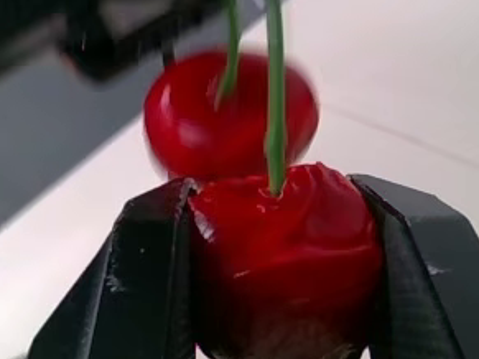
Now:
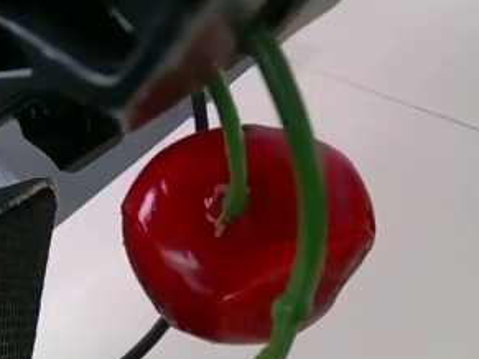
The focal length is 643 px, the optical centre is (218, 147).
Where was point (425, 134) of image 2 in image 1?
[354, 138]
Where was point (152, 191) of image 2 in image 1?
moved
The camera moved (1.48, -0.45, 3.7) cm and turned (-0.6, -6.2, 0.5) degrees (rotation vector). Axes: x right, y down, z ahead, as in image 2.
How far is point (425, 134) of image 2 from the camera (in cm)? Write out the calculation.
Match in image 1: (354, 138)
Lens distortion: small
Corrected for the turn = (354, 138) rotated by (0.6, 6.2, -0.5) degrees = (429, 129)
Shift in y = 129 - 134 = -5 px, too small to triangulate
Estimated depth ≈ 45.5 cm
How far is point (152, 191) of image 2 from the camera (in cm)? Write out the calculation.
Match in image 1: it moved, so can't triangulate
Estimated depth ≈ 9.0 cm
